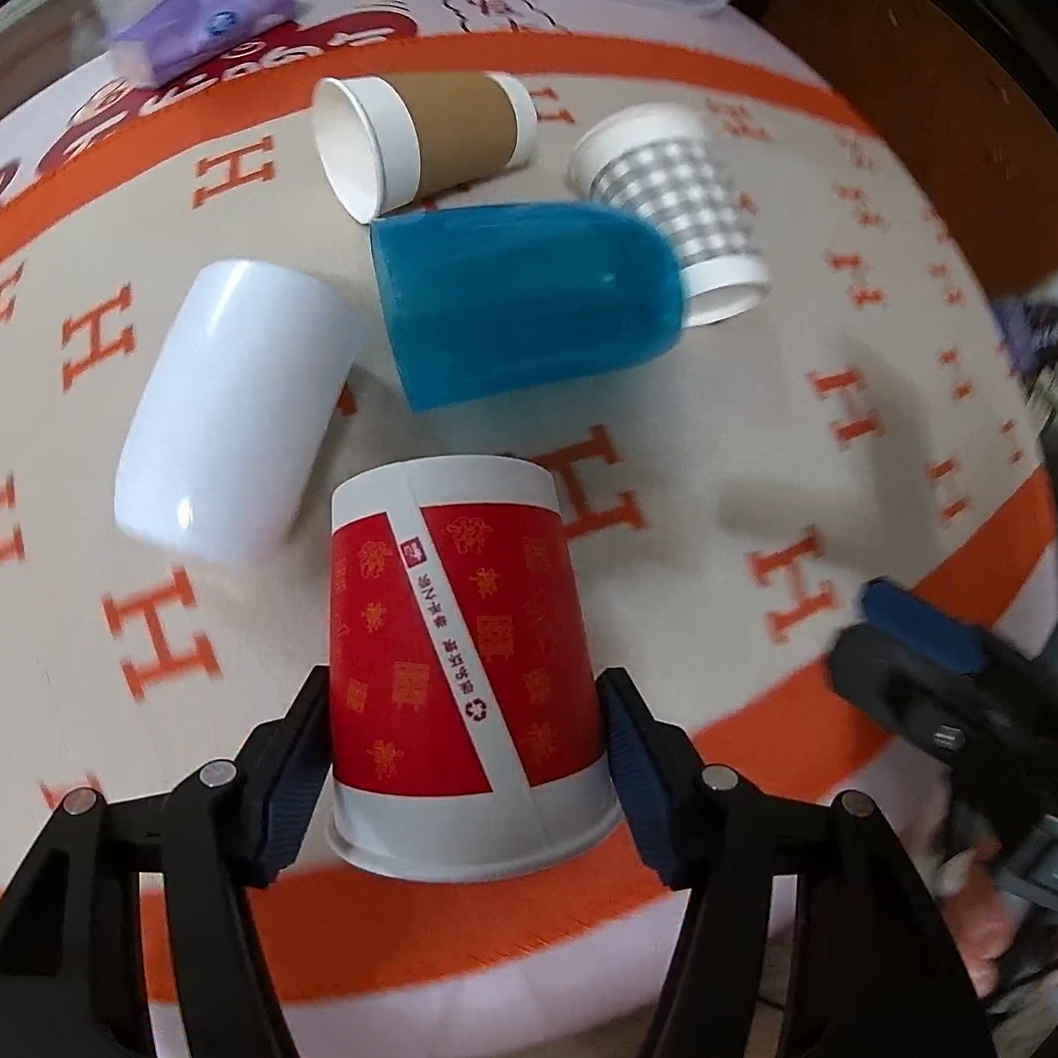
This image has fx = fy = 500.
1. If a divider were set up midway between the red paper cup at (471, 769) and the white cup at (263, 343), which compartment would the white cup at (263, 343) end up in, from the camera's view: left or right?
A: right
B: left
B
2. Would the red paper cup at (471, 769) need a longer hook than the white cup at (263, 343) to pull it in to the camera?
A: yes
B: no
B
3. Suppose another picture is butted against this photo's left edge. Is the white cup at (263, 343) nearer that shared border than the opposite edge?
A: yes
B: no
A
